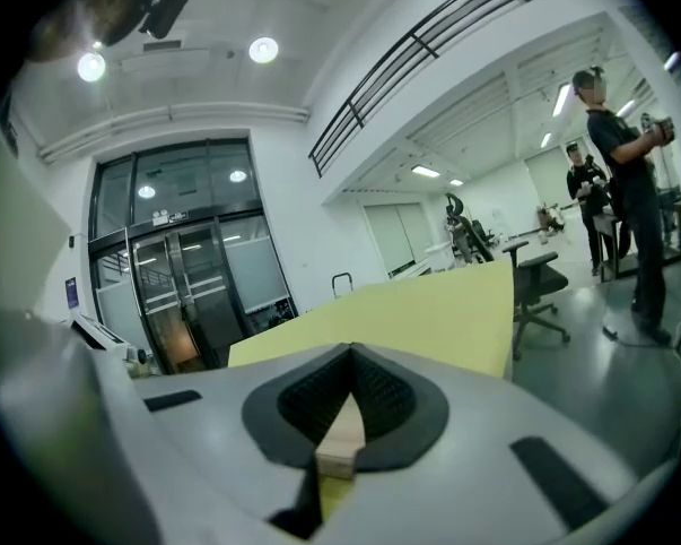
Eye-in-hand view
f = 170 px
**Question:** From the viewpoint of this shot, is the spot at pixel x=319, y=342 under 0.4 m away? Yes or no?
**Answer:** No

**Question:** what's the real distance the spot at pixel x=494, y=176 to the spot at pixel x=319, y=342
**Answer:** 6.74 m

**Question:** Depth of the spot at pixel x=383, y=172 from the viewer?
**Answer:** 3.42 m

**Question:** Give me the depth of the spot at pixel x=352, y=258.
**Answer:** 3.83 m

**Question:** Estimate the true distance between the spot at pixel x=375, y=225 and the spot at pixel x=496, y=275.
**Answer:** 4.36 m

